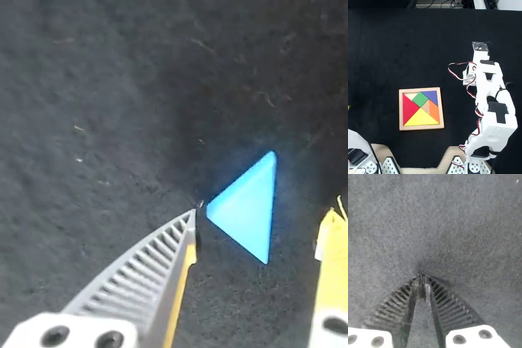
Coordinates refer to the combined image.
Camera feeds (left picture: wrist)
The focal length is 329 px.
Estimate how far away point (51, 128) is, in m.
0.111
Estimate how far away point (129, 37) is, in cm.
10.0
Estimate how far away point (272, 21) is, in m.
0.100
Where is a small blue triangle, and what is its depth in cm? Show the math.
Location: (246, 207)
Edges: (209, 202), (272, 208)
Span in the image = sqrt((272 - 209)^2 + (208 - 202)^2) = 63 px
Actual span: about 2.4 cm
Depth = focal length * actual span / span in the image = 329 * 2.4 / 63 = 12.5 cm
